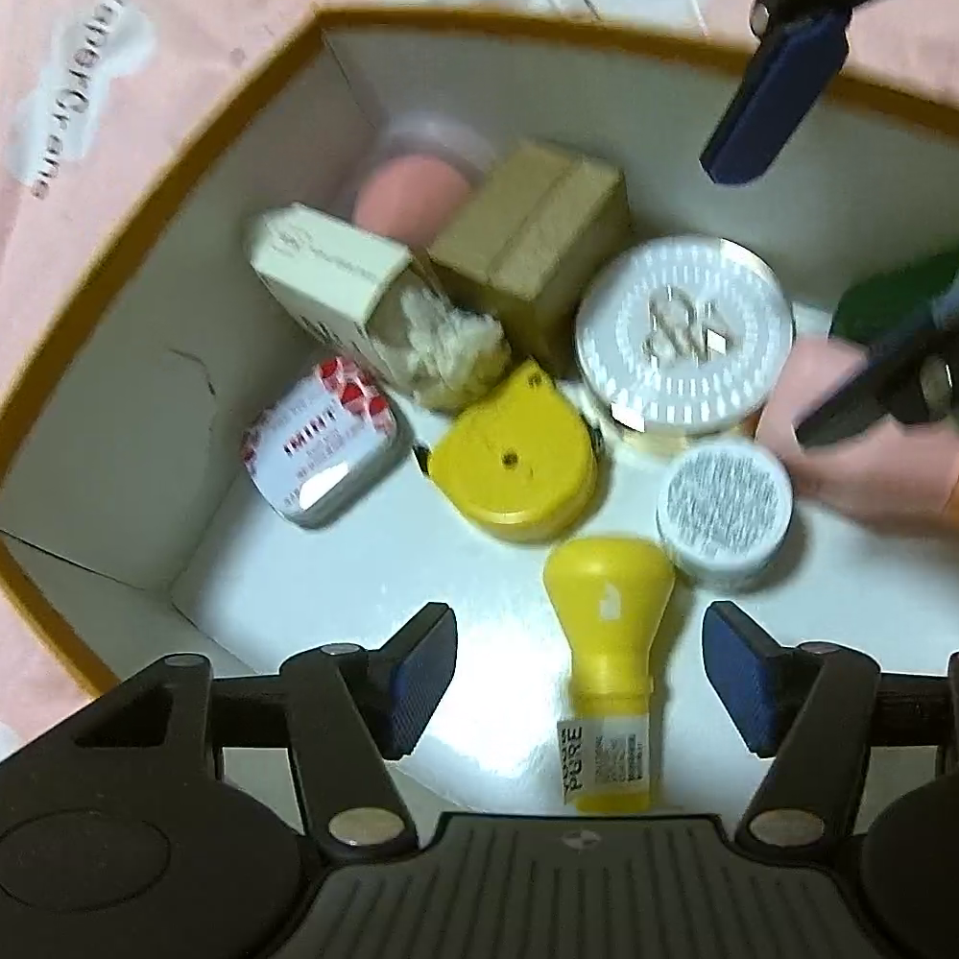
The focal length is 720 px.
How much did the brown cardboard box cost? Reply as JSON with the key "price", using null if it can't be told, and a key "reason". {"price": null, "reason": "The photo doesn't show what the box cost."}
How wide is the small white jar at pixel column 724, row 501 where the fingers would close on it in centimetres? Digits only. 3.9
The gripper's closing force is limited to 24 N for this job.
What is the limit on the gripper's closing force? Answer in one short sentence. The closing force is limited to 24 N.
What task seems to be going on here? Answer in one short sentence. Grippers seem to be reaching into a box of small items to pick things up.
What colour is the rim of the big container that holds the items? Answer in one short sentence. The rim is orange-brown.
